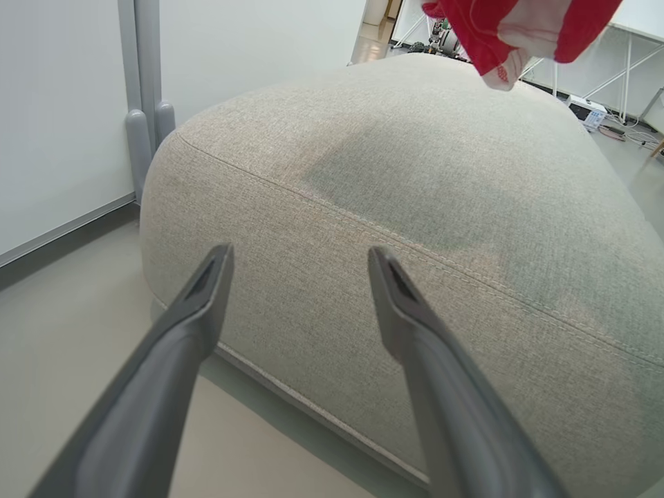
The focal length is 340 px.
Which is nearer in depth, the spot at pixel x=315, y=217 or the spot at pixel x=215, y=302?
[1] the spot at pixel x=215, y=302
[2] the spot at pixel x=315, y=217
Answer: 1
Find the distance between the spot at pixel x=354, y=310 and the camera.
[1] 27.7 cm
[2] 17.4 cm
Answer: 1
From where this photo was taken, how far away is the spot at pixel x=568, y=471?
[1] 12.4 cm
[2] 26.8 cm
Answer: 2
